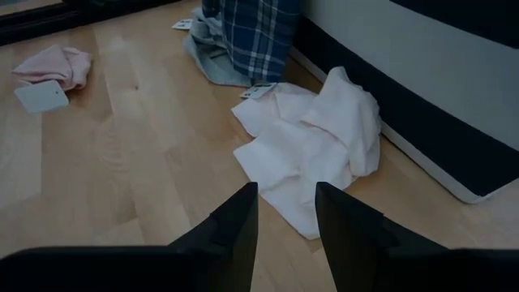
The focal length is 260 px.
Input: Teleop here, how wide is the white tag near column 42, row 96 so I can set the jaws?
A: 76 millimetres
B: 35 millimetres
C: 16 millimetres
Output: B
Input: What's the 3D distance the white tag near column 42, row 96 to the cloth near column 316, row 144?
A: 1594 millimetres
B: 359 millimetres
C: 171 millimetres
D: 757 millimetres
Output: B
